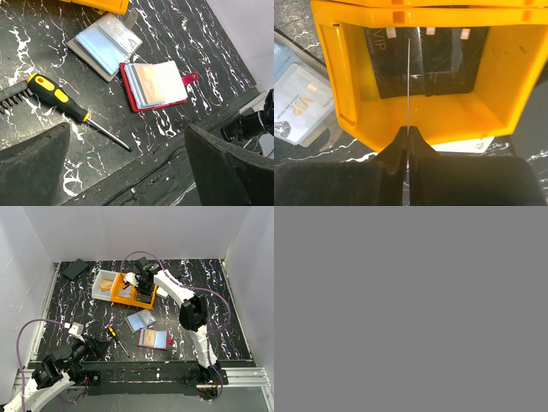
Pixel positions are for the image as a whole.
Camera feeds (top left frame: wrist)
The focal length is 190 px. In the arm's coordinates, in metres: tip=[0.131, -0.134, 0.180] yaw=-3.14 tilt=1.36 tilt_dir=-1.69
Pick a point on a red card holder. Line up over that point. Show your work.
Red card holder: at (154, 85)
Spot straight below the gripper: (69, 160)
Error right in the picture ~ 0.153 m
Error up in the picture ~ 0.165 m
Picture right, in the arm's axes = (cos(yaw), sin(yaw)) = (cos(-3.14), sin(-3.14)) = (-1.000, -0.002)
Picture up, in the arm's axes = (-sin(yaw), cos(yaw)) = (0.002, -1.000)
Move = error right * picture right + error up * picture up = 0.153 * (-1.000, -0.002) + 0.165 * (0.002, -1.000) = (-0.153, -0.165) m
Goal = tip + move = (0.131, -0.134) + (-0.153, -0.165) = (-0.022, -0.299) m
Length of the move = sqrt((-0.153)**2 + (-0.165)**2) = 0.225 m
Lined up already (within 0.02 m)? 0.225 >= 0.02, so no
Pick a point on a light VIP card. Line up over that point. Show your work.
Light VIP card: at (122, 34)
Spot straight below the gripper: (69, 160)
Error right in the picture ~ 0.075 m
Error up in the picture ~ 0.270 m
Picture right, in the arm's axes = (cos(yaw), sin(yaw)) = (cos(-3.14), sin(-3.14)) = (-1.000, -0.002)
Picture up, in the arm's axes = (-sin(yaw), cos(yaw)) = (0.002, -1.000)
Move = error right * picture right + error up * picture up = 0.075 * (-1.000, -0.002) + 0.270 * (0.002, -1.000) = (-0.074, -0.270) m
Goal = tip + move = (0.131, -0.134) + (-0.074, -0.270) = (0.057, -0.404) m
Length of the move = sqrt((-0.074)**2 + (-0.270)**2) = 0.280 m
Lined up already (within 0.02 m)? 0.280 >= 0.02, so no
